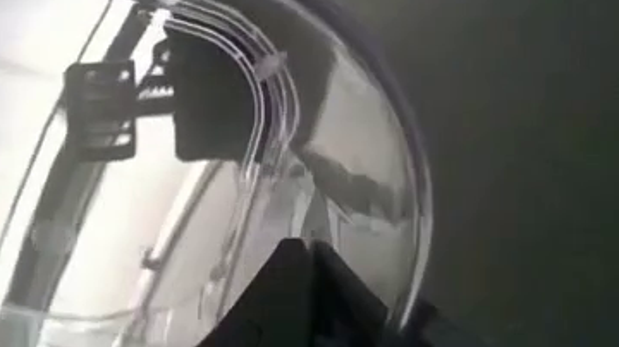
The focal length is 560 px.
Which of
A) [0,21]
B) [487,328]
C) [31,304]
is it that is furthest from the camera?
[487,328]

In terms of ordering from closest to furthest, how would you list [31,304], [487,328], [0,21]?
[0,21] < [31,304] < [487,328]

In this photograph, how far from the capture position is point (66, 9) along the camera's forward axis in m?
0.150

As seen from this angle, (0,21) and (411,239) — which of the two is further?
(411,239)

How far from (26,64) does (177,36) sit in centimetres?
4.4

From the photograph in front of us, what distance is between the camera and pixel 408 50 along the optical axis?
16.5 centimetres

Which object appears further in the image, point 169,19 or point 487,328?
point 487,328

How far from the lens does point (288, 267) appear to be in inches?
3.50

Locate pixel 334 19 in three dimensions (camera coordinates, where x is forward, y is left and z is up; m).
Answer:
(0.160, -0.007, 0.044)

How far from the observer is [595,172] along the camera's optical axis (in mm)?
183

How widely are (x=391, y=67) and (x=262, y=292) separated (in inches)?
4.10

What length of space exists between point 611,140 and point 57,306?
183 millimetres

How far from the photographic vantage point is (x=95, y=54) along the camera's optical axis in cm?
15.4

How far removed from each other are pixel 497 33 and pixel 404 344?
126 mm

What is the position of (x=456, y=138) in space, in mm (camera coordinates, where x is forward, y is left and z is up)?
(175, -45, 11)

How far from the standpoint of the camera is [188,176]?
0.545ft

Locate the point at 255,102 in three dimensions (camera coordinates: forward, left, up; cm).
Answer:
(16.3, 1.6, 2.1)

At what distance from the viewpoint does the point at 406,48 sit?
0.542ft

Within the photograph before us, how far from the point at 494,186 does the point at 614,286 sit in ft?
0.196

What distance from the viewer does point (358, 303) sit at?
0.079 metres

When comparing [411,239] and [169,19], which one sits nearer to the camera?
[169,19]

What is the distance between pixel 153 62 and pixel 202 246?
0.058 metres

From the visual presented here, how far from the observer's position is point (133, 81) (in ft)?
0.515
